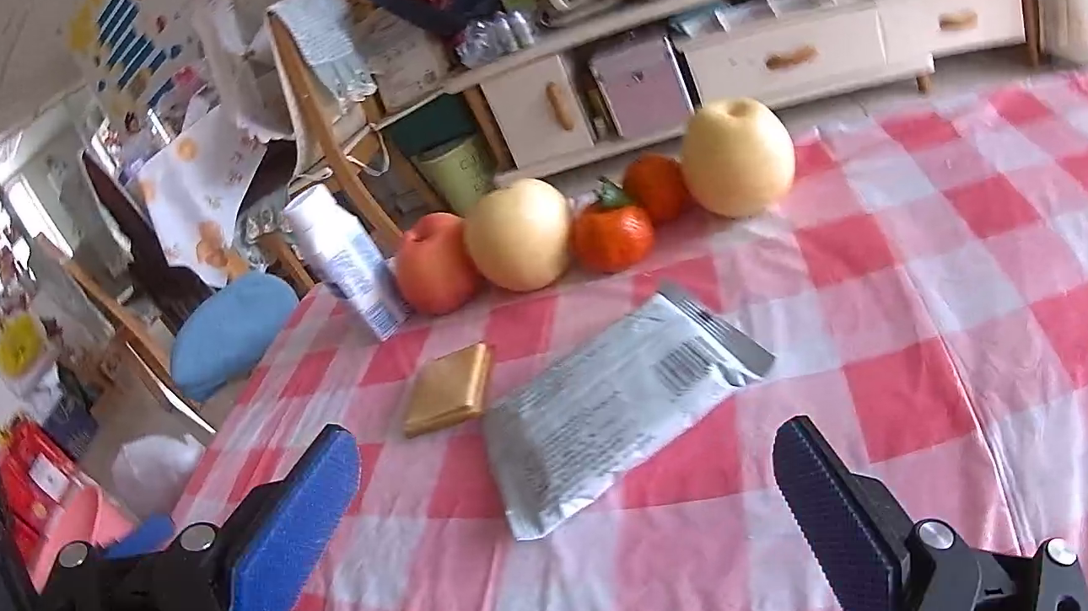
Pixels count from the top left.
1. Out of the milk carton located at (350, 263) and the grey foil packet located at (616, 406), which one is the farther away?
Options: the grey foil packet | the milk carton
the milk carton
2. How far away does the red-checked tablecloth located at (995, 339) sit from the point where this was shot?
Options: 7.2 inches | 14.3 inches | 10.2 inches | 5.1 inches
7.2 inches
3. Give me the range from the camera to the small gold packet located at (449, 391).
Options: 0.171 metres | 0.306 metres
0.306 metres
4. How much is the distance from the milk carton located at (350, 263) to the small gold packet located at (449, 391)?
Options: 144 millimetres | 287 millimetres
144 millimetres
